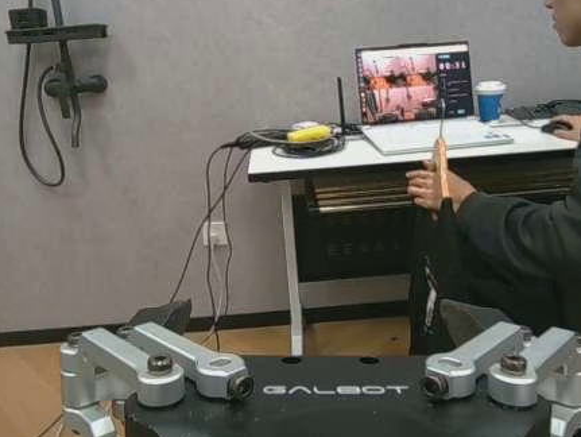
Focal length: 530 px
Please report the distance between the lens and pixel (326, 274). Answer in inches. 69.3in
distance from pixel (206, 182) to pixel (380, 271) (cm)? 67.0cm
